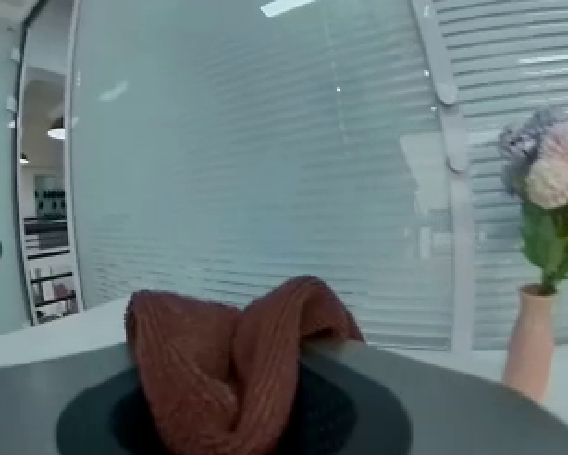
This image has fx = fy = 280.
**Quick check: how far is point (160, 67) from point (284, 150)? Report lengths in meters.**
Around 0.428m.

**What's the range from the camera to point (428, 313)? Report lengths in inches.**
17.3in, roughly.

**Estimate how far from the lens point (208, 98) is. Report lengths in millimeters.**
The camera is 552mm from point (208, 98).

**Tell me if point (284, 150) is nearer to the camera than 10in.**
No

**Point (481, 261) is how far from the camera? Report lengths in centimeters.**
38.7cm, roughly.

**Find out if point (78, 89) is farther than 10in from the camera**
Yes

